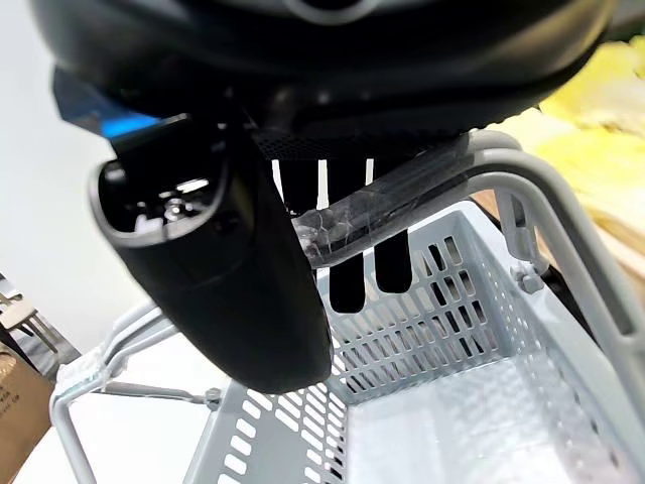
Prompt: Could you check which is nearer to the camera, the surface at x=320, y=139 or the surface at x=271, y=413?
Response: The surface at x=320, y=139

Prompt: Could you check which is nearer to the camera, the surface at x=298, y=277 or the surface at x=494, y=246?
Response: The surface at x=298, y=277

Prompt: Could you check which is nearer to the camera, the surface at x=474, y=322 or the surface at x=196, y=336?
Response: The surface at x=196, y=336

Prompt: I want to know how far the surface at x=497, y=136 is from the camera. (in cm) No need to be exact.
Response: 7 cm

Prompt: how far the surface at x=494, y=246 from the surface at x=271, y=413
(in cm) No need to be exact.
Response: 23 cm

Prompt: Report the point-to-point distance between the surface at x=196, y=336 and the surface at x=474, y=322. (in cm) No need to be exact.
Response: 31 cm

